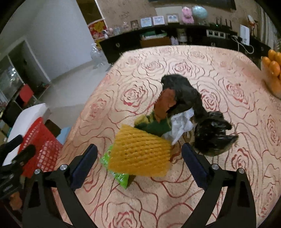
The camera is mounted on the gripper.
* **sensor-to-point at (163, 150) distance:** 13 cm.
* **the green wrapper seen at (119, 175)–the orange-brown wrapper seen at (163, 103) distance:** 11 cm.
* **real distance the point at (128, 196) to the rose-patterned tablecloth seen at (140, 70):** 33 cm.
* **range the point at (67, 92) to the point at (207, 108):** 189 cm.
